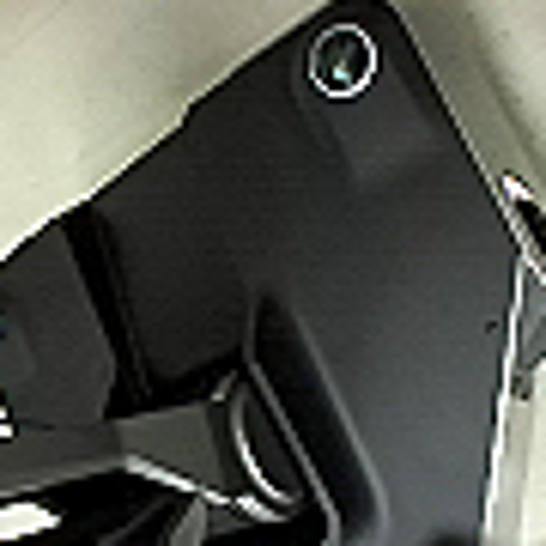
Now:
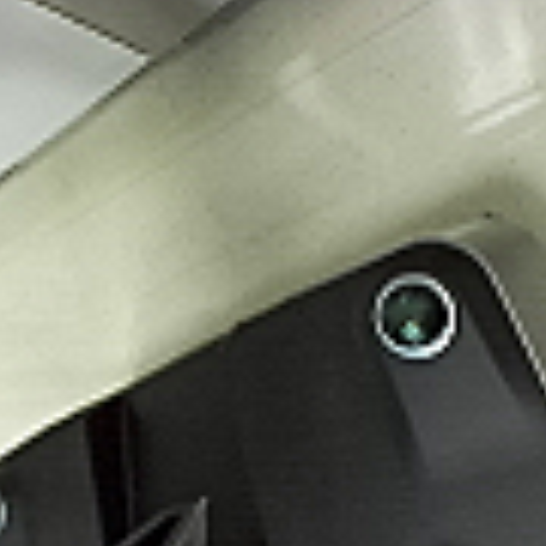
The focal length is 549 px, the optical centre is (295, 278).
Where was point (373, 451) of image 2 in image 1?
[318, 183]
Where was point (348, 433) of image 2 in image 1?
[297, 174]
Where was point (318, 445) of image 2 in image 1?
[274, 190]
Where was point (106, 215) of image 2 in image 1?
[27, 54]
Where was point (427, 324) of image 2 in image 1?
[353, 64]
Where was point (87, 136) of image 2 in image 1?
out of view
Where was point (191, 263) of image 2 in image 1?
[126, 91]
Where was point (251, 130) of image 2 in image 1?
out of view
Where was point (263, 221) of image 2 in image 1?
[192, 38]
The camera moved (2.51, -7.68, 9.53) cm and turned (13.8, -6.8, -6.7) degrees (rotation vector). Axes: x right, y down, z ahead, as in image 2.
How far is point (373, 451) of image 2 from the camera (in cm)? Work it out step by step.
In image 1: (318, 183)
Lens distortion: small
Corrected for the turn = (318, 183) rotated by (-13.8, 6.8, 6.7) degrees = (387, 323)
Disparity in y = 323 - 451 = -128 px
Pixels from centre = 323 - 278 = 45 px
Depth = (focal length · move down - pixels from centre · move ahead) / disparity = (549 · (-7.68) - 45 · 9.53) / (-128) = (-4216.32 - 428.85) / (-128) = -4645.17 / (-128) = 36.3 cm
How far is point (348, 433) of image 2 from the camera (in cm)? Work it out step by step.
In image 1: (297, 174)
Lens distortion: small
Corrected for the turn = (297, 174) rotated by (-13.8, 6.8, 6.7) degrees = (366, 312)
Disparity in y = 312 - 433 = -121 px
Pixels from centre = 312 - 278 = 34 px
Depth = (focal length · move down - pixels from centre · move ahead) / disparity = (549 · (-7.68) - 34 · 9.53) / (-121) = (-4216.32 - 324.02) / (-121) = -4540.34 / (-121) = 37.5 cm
